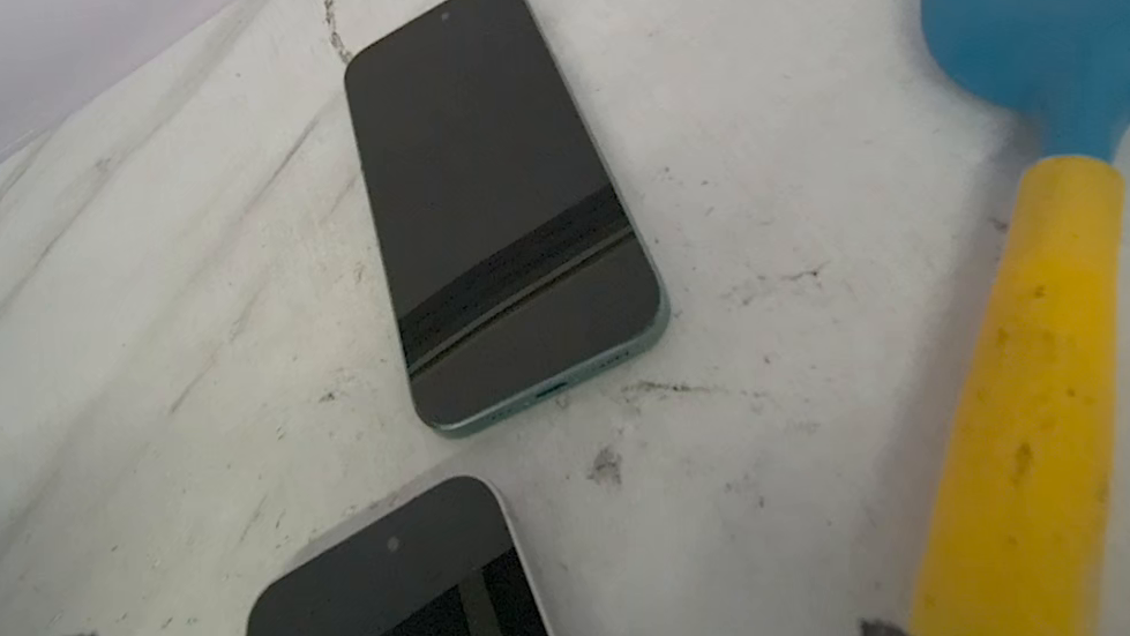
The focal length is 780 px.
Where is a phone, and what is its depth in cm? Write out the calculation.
Position in the image: (521, 279)
Edge pixels: (381, 251), (596, 149)
Apparent size = √((596 − 381)² + (251 − 149)²) = 238 px
Physical size ≈ 7.0 cm
Depth = focal length × physical size / apparent size = 780 × 7.0 / 238 = 22.9 cm
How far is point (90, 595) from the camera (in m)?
0.225
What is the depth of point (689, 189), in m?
0.214
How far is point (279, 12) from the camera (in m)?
0.344
